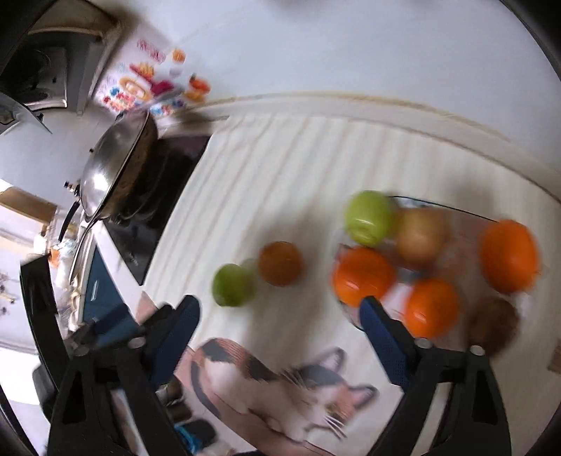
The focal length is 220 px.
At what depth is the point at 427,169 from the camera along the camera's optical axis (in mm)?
235

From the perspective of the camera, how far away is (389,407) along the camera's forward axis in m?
0.178

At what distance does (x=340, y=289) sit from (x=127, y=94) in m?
0.841

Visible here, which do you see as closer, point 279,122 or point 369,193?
point 369,193

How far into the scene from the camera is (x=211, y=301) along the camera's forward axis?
33.5cm

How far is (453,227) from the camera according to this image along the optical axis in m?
0.192

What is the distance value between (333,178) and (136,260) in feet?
1.661

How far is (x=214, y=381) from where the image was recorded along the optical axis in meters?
0.291

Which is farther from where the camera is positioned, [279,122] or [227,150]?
[227,150]

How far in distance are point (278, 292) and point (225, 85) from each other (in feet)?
1.355

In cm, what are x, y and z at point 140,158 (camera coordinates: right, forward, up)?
(-28.9, 36.3, 16.7)

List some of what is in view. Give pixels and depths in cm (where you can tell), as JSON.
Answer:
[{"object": "plate", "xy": [473, 224]}, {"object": "loose apple", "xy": [231, 285], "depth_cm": 27.1}]

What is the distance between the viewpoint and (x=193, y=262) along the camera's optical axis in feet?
1.235

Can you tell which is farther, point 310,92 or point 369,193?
point 310,92

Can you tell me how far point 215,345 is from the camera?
1.012ft

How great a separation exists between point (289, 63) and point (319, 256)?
0.295 m

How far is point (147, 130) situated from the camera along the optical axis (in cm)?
36.4

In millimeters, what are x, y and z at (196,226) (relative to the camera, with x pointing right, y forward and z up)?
(-158, 397, 24)
